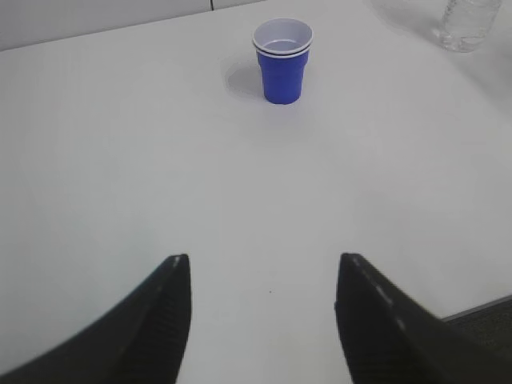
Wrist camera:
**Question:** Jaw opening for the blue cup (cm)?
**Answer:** 6.2 centimeters

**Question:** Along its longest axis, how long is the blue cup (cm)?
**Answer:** Probably 10.4 centimeters.

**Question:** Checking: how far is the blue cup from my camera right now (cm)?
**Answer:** 45.5 centimeters or so.

